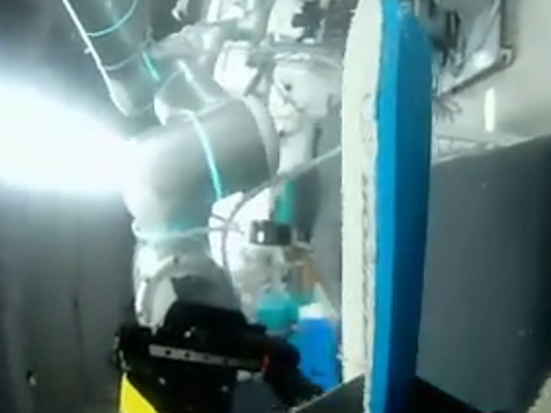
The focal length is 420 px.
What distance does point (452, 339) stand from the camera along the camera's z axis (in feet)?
1.324

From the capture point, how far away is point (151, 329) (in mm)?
273

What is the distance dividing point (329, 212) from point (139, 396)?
1475 mm

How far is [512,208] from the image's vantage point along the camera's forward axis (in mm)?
305

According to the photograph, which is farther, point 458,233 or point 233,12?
point 233,12

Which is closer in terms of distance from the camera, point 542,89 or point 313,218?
point 542,89

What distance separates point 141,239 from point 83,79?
403.8cm

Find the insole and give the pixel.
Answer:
(387,183)

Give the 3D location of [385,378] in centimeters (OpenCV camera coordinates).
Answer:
(2.2, 3.6, 7.9)

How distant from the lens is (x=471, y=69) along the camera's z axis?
1.739 m

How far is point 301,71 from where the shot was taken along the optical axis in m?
4.384

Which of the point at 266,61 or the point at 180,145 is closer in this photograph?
the point at 180,145

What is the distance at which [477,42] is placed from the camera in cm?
167.2

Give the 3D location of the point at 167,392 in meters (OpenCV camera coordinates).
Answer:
(-0.090, 0.136, 0.286)

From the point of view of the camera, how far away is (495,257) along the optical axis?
328 mm

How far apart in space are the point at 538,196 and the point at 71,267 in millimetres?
4477

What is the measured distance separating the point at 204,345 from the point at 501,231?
0.868ft

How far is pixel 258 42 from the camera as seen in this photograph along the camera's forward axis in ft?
5.952
